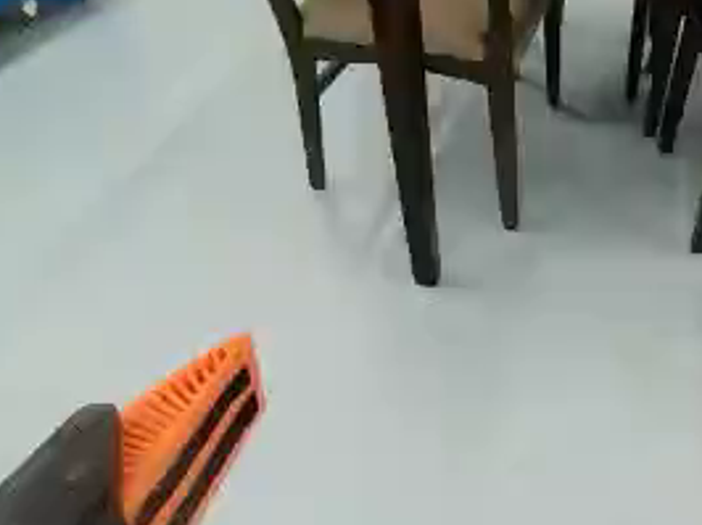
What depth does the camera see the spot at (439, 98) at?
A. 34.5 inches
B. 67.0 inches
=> B
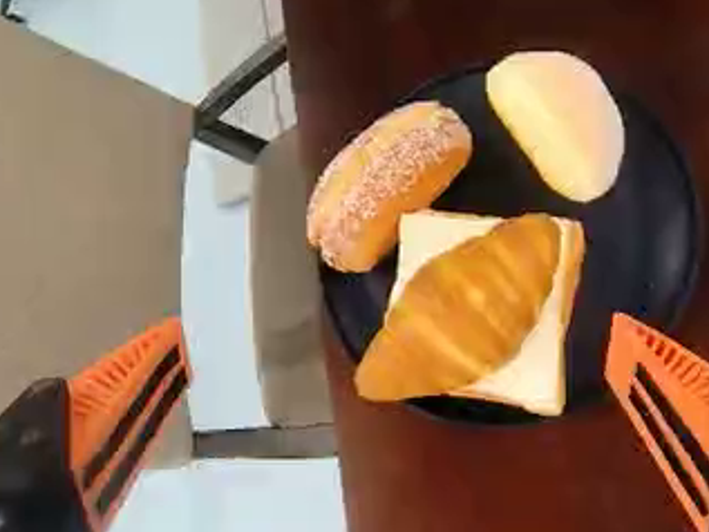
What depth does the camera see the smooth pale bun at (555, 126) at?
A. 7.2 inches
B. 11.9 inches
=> B
